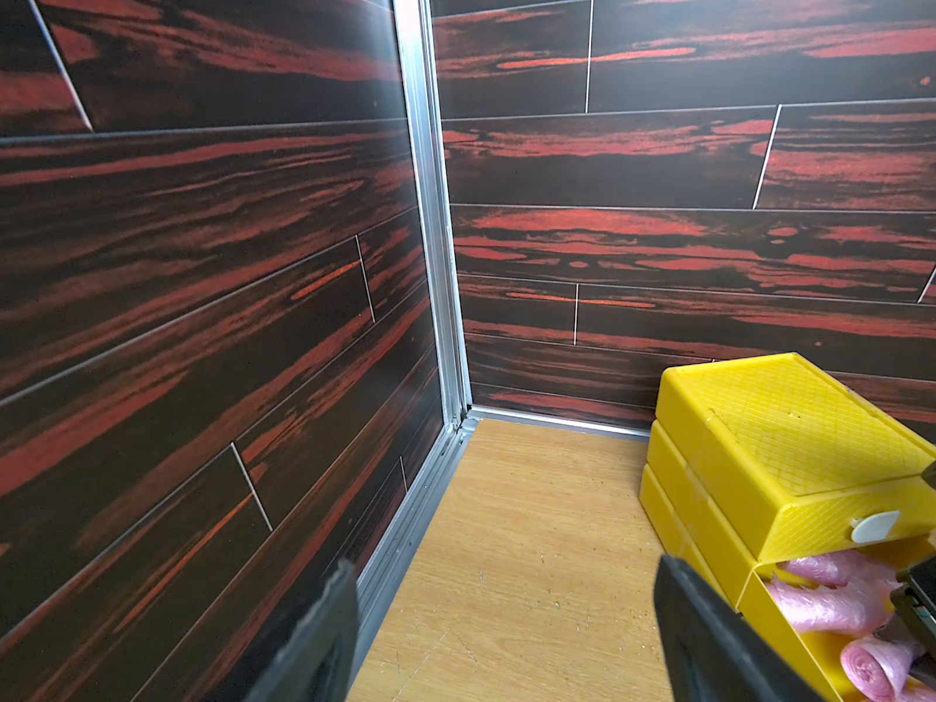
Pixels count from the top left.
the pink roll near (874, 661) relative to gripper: Right: 11.1 in, down: 9.3 in, forward: 4.0 in.
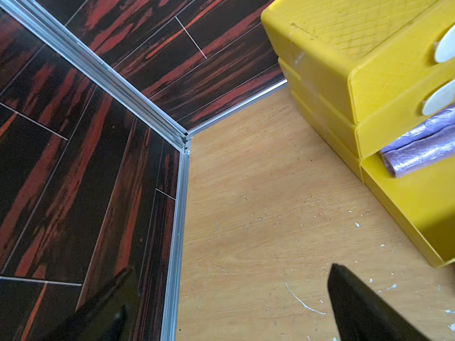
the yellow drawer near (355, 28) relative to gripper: Right: 4.8 in, up: 4.1 in, forward: 6.7 in.
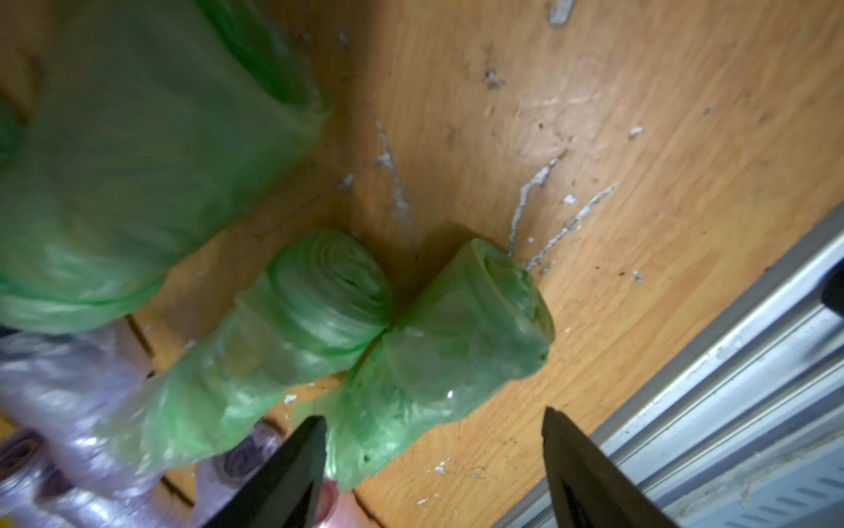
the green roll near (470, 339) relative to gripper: Right: 0.4 in, up: 1.5 in, back: 0.2 in.
